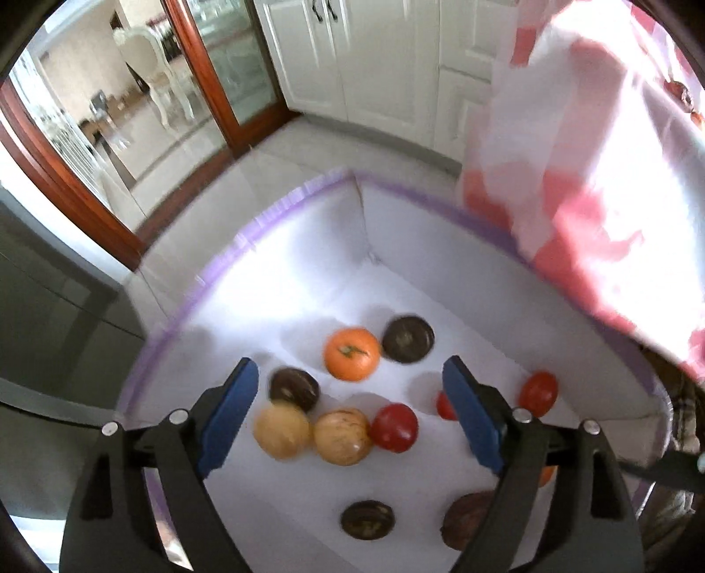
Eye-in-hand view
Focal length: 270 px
How long would a straight line from the orange citrus at [351, 359] to the point at [312, 100] be? Somewhere around 1176 millimeters.
depth from camera for the orange citrus at [351, 359] Maybe 192 millimeters.
Which object, the white purple-rimmed bin at [282, 207] or the point at [312, 100], has more distance to the camera? The point at [312, 100] is the farther one.
The point at [352, 204] and the point at [209, 78]: which is further from the camera? The point at [209, 78], it's more distant.
Checking: how far is the point at [462, 373] from my camera right now? Roughly 91 millimeters from the viewpoint.
Find the depth of the point at [331, 242]. Close to 220 millimeters.
Does the point at [428, 479] fall at a range of less than 300 millimeters from the camera? Yes.
how far is the point at [331, 242] from the white purple-rimmed bin at [282, 207] in real life Straight line: 63 millimeters.
